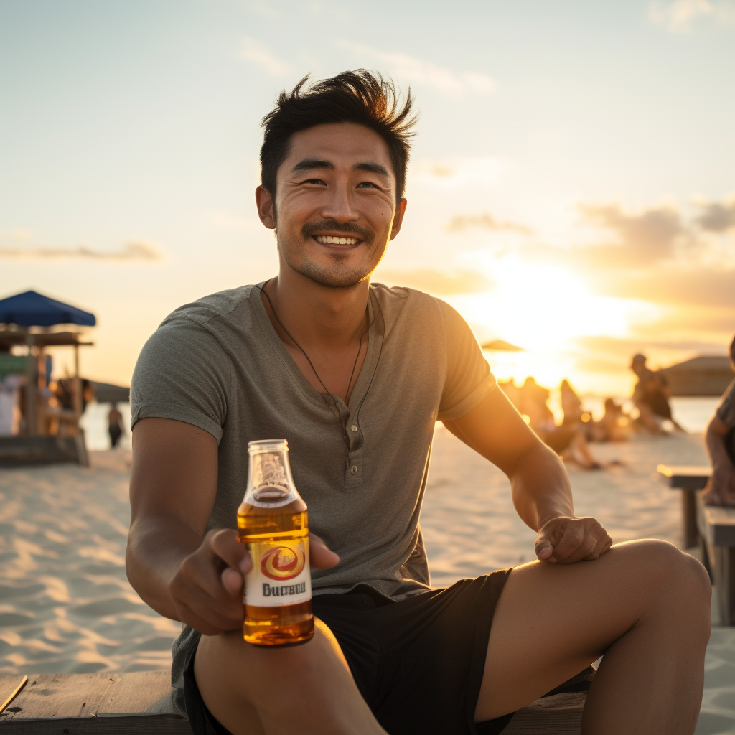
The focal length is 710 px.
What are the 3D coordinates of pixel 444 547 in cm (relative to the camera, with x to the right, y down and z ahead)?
(55, 127, 504)

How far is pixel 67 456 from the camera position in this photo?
397 inches

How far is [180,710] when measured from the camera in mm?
1808

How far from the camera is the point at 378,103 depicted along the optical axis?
2338 mm

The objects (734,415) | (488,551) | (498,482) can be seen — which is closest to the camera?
(734,415)

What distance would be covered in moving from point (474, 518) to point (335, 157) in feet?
14.8

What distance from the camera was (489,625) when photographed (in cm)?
173

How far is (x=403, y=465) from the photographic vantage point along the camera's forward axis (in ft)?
6.76

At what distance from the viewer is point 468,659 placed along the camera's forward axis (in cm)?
171

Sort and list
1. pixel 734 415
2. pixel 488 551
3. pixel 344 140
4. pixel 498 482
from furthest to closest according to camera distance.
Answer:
pixel 498 482 > pixel 488 551 > pixel 734 415 > pixel 344 140

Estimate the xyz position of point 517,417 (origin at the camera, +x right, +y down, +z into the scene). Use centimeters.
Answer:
(49, 16, 235)

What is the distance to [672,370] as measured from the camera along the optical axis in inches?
1657

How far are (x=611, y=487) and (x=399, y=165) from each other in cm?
630

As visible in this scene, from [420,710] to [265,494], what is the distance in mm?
772

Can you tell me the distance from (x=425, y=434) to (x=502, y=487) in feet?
19.8

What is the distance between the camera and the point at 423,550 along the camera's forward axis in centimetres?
224

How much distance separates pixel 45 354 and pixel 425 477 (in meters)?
10.6

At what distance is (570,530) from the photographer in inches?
68.8

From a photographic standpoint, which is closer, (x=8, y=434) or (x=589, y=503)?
(x=589, y=503)

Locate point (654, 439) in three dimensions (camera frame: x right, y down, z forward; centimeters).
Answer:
(552, 138, 1366)

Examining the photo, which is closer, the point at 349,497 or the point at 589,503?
the point at 349,497

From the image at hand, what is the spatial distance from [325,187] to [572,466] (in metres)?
8.26

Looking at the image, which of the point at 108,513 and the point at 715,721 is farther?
the point at 108,513
